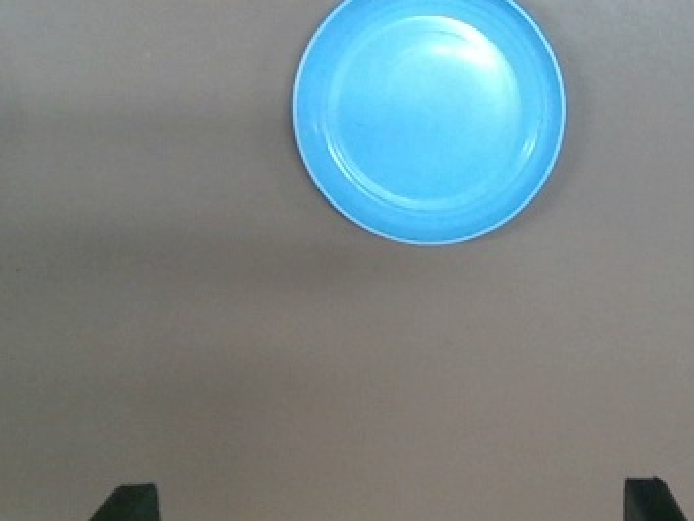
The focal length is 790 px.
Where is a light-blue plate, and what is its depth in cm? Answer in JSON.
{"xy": [428, 82], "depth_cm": 57.5}
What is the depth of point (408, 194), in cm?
59.3
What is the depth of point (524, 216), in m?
0.603
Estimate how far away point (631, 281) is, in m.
0.611
